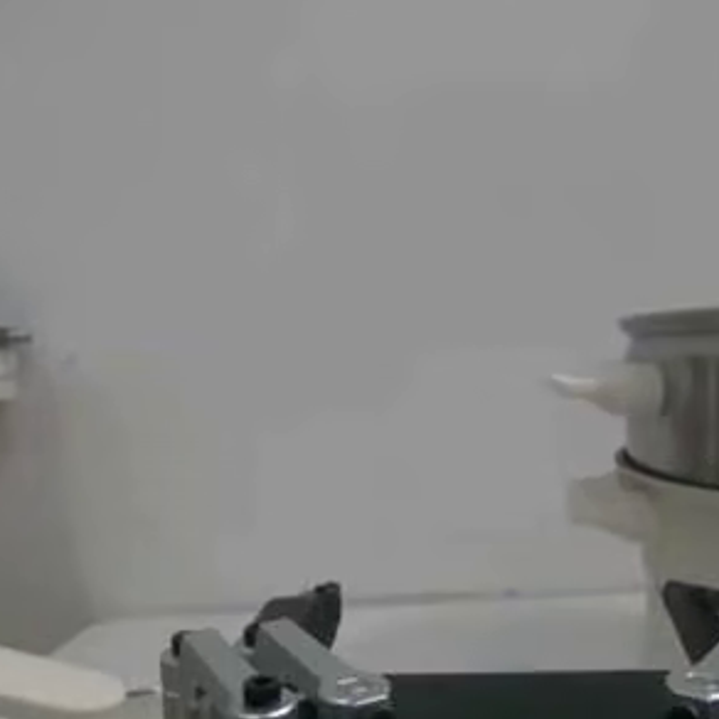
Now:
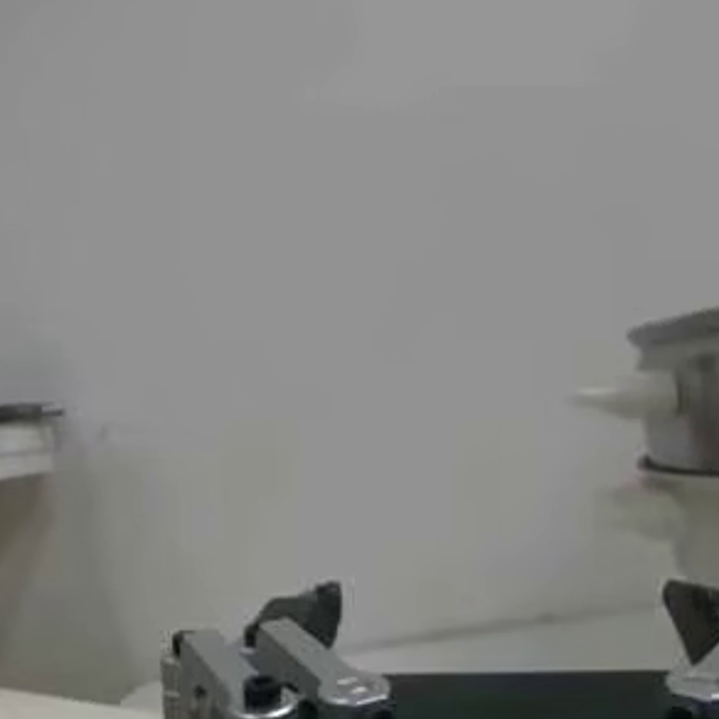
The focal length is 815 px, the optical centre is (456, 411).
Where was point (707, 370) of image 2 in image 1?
[698, 372]
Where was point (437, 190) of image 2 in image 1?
[439, 148]
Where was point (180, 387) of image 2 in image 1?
[154, 327]
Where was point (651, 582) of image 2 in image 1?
[618, 574]
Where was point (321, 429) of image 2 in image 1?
[296, 385]
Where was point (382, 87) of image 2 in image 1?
[393, 32]
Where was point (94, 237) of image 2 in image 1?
[76, 160]
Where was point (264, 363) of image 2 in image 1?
[243, 310]
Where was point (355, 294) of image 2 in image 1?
[344, 248]
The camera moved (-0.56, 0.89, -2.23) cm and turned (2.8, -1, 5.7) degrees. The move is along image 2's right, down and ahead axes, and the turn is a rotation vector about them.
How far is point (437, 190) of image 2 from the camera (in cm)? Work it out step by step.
Same point in image 1: (439, 148)
Lens distortion: small
Without the rotation = (439, 148) rotated by (-2.8, 1, -5.7) degrees = (430, 194)
Parallax in x = 430 - 437 = -7 px, too small to triangulate
Depth by eye ≈ 72.6 cm
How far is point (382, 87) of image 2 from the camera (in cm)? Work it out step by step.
Same point in image 1: (393, 32)
Lens distortion: small
Without the rotation = (393, 32) rotated by (-2.8, 1, -5.7) degrees = (374, 87)
Parallax in x = 374 - 382 = -8 px, too small to triangulate
Depth by eye ≈ 72.2 cm
